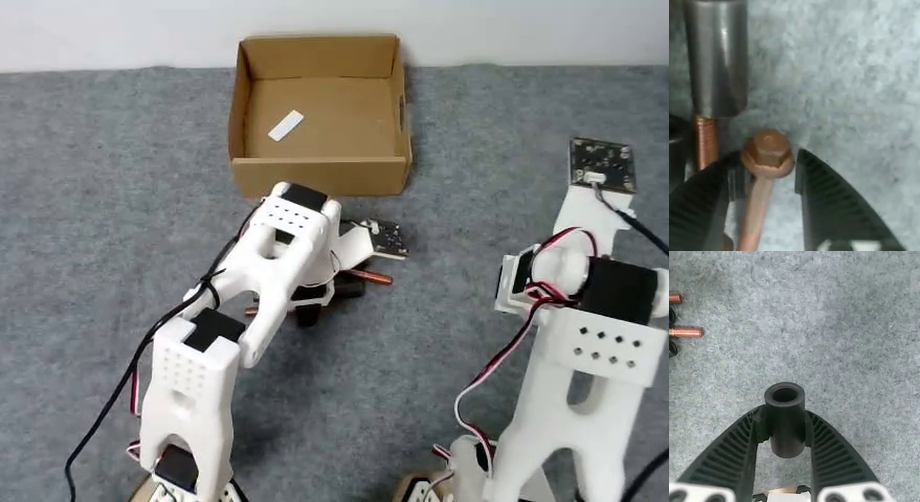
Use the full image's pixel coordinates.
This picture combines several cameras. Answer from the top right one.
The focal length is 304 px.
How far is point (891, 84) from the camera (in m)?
0.117
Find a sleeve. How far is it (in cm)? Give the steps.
Position in the image: (717, 53)
Edge pixels: (687, 55), (748, 54)
Size in the image = sqrt((748 - 687)^2 + (55 - 54)^2) = 61 px
True size: about 1.8 cm
Distance from the camera = focal length * true size / size in the image = 304 * 1.8 / 61 = 9.0 cm
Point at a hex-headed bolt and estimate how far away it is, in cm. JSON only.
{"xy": [766, 154], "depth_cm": 10.5}
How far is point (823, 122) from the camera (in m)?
0.121
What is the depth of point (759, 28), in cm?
10.0
